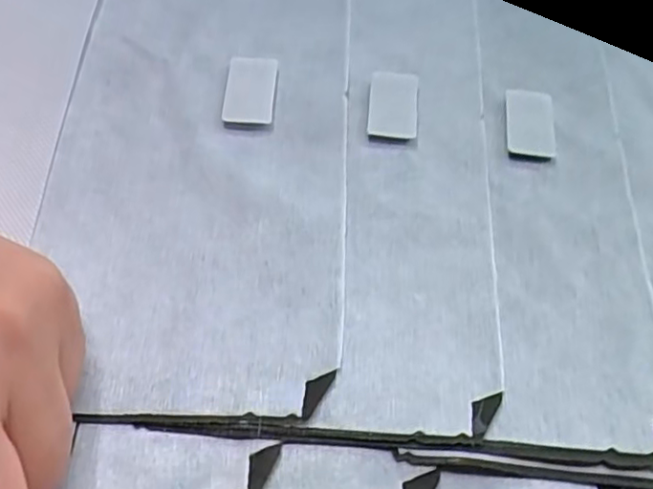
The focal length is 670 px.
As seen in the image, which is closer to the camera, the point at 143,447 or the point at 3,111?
the point at 143,447

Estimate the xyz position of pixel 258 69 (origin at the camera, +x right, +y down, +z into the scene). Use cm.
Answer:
(-2.6, -6.8, 26.0)

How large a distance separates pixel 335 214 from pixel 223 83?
2.92 inches

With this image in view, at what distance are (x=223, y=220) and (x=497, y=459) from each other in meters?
0.116

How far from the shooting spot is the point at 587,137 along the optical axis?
263mm

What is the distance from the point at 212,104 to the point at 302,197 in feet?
0.179

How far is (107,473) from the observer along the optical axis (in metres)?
0.188

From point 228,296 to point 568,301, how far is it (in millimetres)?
112

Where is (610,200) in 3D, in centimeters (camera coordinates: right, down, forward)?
(10.5, -1.6, 24.6)

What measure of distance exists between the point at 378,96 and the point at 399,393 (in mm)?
121

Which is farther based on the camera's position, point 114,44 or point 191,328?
point 114,44

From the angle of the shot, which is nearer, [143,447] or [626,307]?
[143,447]

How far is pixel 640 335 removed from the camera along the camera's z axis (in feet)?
0.708

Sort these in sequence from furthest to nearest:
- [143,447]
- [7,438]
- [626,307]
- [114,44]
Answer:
[114,44] → [626,307] → [143,447] → [7,438]

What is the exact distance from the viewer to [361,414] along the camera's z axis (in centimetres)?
19.3

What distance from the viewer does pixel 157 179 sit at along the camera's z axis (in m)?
0.235

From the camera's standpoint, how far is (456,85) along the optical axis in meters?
0.274

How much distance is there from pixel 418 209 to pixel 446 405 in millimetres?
72

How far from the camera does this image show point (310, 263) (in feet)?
0.718

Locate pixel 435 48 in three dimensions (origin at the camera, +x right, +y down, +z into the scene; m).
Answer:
(0.047, -0.085, 0.290)

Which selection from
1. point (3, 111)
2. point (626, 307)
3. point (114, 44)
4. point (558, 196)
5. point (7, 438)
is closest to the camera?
point (7, 438)

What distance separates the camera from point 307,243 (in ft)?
0.731

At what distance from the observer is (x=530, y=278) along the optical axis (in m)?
0.225
